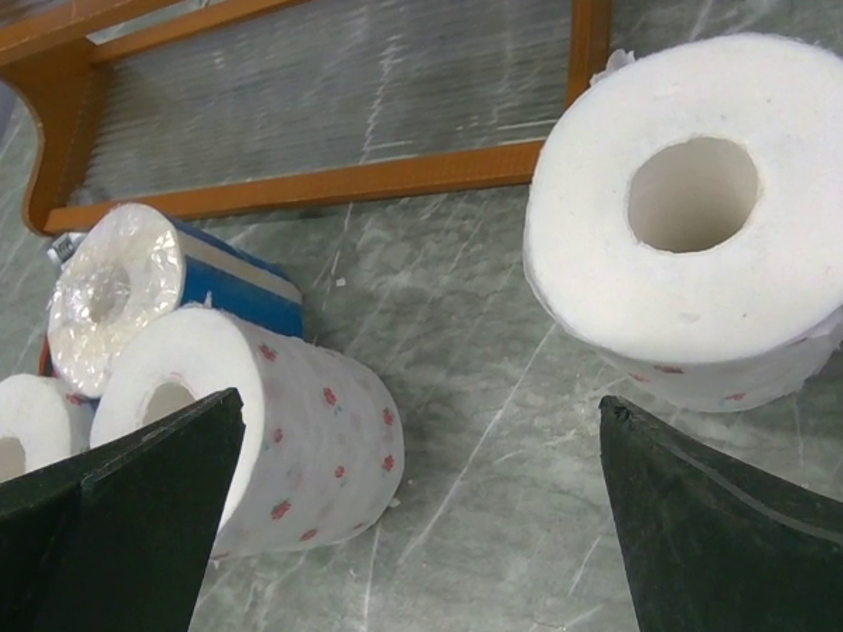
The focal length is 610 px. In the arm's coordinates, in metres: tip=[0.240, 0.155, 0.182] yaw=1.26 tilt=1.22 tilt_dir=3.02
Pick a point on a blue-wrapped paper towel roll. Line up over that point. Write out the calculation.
Blue-wrapped paper towel roll: pixel (148, 268)
Spot straight below the gripper: (598, 461)
Offset right in the image ≈ -0.204 m
Offset up in the image ≈ 0.102 m
Image right, in the arm's axes = (cos(yaw), sin(yaw)) = (cos(1.26), sin(1.26)) = (0.306, 0.952)
Image up, in the arm's axes = (-sin(yaw), cos(yaw)) = (-0.952, 0.306)
Move = offset right × image right + offset up × image up = -0.204 × (0.306, 0.952) + 0.102 × (-0.952, 0.306) = (-0.160, -0.163) m
New position = tip + move = (0.240, 0.155) + (-0.160, -0.163) = (0.080, -0.008) m
Length of the move = √((-0.160)² + (-0.163)²) = 0.228 m
Lined up to begin with (within 0.02 m)? 0.228 ≥ 0.02, so no
